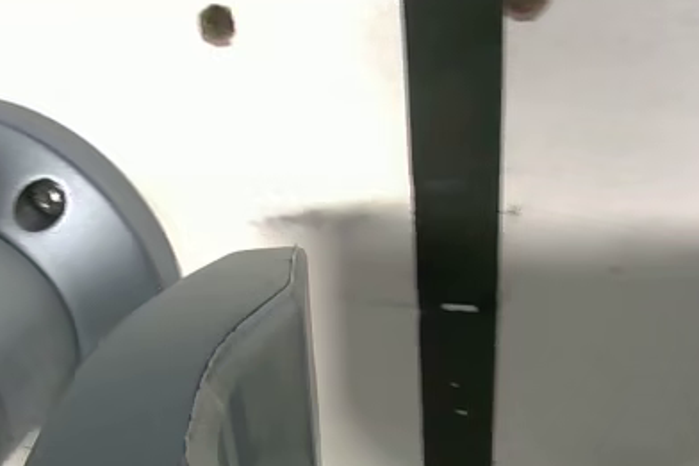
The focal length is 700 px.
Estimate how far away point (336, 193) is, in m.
0.166
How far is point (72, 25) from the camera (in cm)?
16.0
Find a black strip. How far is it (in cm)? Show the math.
Pixel: (455, 211)
Edge pixels: (414, 220), (500, 220)
Size in the image = 500 − 414 = 86 px
Actual size ≈ 1.9 cm
Distance = focal length × actual size ÷ size in the image = 700 × 1.9 ÷ 86 = 15.5 cm
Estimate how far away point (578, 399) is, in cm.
18.1
